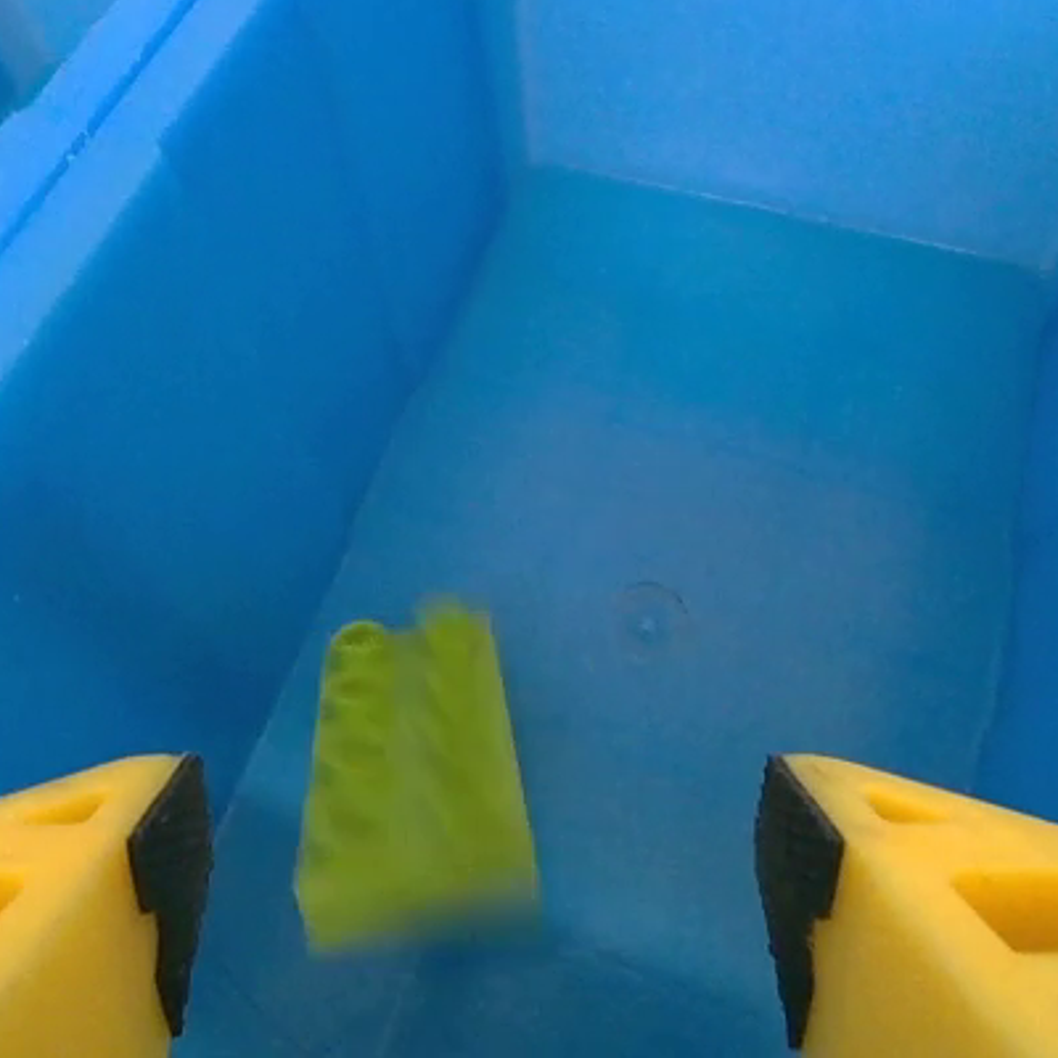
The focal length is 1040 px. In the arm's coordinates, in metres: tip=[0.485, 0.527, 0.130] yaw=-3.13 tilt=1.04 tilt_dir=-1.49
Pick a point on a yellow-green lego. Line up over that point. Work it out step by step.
Yellow-green lego: at (419, 839)
Where the gripper would land: (547, 935)
Error right in the image ≈ -0.018 m
Error up in the image ≈ 0.011 m
Image right, in the arm's axes = (cos(yaw), sin(yaw)) = (cos(-3.13), sin(-3.13)) = (-1.000, -0.012)
Image up, in the arm's axes = (-sin(yaw), cos(yaw)) = (0.012, -1.000)
Move = error right · image right + error up · image up = -0.018 · (-1.000, -0.012) + 0.011 · (0.012, -1.000) = (0.018, -0.011) m
Goal = tip + move = (0.485, 0.527) + (0.018, -0.011) = (0.503, 0.516) m
Distance to move = √(0.018² + (-0.011)²) = 0.021 m
Lined up before moving (within 0.02 m)? 0.021 ≥ 0.02, so no
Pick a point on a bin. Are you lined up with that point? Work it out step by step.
Bin: at (712, 231)
Where the gripper would land: (547, 935)
Error right in the image ≈ 0.047 m
Error up in the image ≈ 0.152 m
Image right, in the arm's axes = (cos(yaw), sin(yaw)) = (cos(-3.13), sin(-3.13)) = (-1.000, -0.012)
Image up, in the arm's axes = (-sin(yaw), cos(yaw)) = (0.012, -1.000)
Move = error right · image right + error up · image up = 0.047 · (-1.000, -0.012) + 0.152 · (0.012, -1.000) = (-0.045, -0.153) m
Goal = tip + move = (0.485, 0.527) + (-0.045, -0.153) = (0.440, 0.374) m
Distance to move = √((-0.045)² + (-0.153)²) = 0.159 m
Lined up (within 0.02 m)? 0.159 ≥ 0.02, so no
